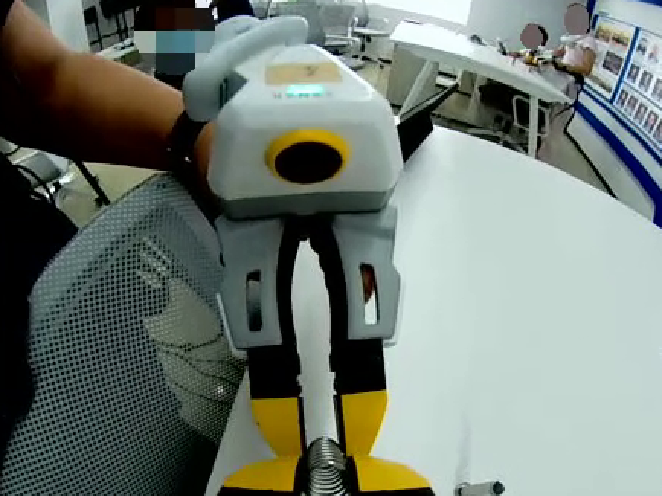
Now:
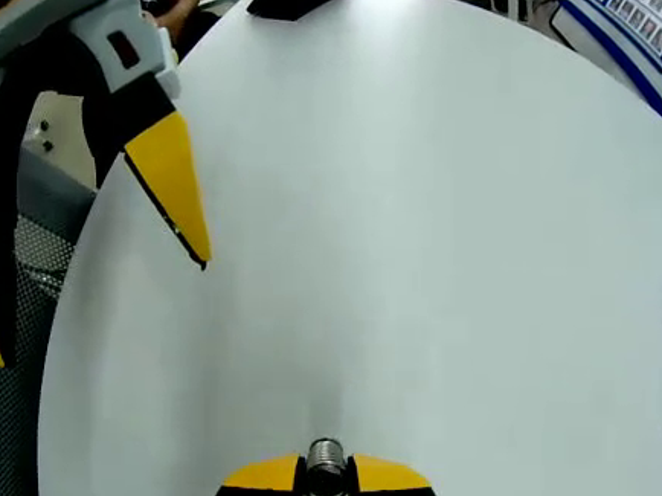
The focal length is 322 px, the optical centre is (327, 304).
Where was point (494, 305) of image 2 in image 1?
[537, 402]
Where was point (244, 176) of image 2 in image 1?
hidden
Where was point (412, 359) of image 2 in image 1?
[495, 433]
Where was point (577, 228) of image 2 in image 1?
[585, 348]
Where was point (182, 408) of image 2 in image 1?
hidden
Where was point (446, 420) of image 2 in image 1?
[513, 467]
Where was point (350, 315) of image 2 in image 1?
[463, 408]
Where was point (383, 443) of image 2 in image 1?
[482, 480]
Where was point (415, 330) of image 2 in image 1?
[496, 417]
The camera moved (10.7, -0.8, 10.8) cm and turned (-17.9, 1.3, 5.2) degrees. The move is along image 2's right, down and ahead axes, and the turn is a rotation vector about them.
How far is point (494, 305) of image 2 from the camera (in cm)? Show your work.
Same point in image 1: (537, 402)
Lens distortion: too large to triangulate
Estimated depth ~ 17.4 cm
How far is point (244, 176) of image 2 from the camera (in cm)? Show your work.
Same point in image 1: hidden, so can't triangulate
Estimated depth ~ 19.2 cm
